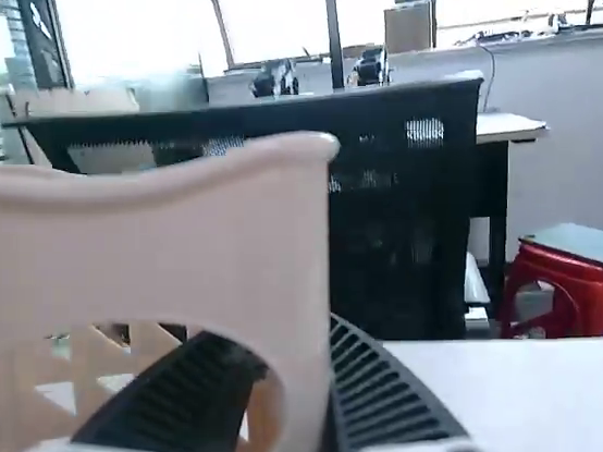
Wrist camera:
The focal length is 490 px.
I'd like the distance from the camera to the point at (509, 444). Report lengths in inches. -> 10.7 inches
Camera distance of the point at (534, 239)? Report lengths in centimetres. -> 124.6 centimetres
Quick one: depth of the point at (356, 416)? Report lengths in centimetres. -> 11.2 centimetres
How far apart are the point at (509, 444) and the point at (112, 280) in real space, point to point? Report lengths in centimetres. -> 24.9 centimetres
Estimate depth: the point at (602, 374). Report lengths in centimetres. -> 31.2 centimetres
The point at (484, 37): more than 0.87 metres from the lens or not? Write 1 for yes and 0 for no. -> 1
